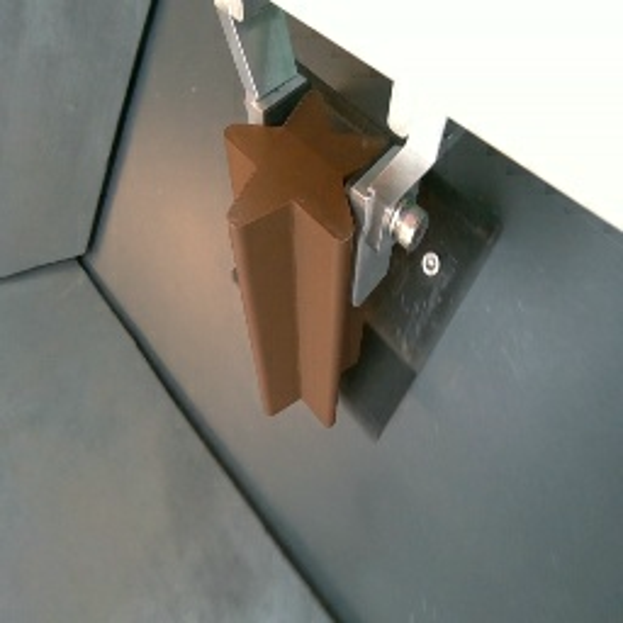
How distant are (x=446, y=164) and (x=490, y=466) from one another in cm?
13.4

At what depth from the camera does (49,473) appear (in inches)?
11.96

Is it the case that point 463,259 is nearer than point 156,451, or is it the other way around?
point 463,259

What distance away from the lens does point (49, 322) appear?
0.353m

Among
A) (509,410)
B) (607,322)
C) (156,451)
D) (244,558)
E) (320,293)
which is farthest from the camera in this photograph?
(156,451)

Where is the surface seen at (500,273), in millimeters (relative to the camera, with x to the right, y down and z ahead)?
(108, -16, 208)

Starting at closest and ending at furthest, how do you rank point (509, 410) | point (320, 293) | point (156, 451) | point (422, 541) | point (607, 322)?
point (320, 293) < point (607, 322) < point (509, 410) < point (422, 541) < point (156, 451)

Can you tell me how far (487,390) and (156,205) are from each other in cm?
27.5

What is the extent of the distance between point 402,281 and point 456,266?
0.030m

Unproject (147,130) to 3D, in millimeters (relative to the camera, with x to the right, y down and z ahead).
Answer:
(-134, -116, 321)

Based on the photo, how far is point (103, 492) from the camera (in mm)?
299

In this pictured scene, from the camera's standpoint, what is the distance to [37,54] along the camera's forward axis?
297 mm

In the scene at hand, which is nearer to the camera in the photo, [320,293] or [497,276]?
[320,293]

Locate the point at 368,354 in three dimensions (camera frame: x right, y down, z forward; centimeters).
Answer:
(3.9, 1.9, 22.9)

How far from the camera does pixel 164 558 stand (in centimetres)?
28.3

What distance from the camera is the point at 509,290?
20.7cm

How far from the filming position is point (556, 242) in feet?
0.639

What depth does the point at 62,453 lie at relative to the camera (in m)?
0.309

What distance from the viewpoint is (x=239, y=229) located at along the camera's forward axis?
10.8cm

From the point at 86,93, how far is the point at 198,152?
10.7 centimetres

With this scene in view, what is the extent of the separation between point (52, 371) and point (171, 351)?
0.108 metres

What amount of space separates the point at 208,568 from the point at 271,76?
0.854 feet
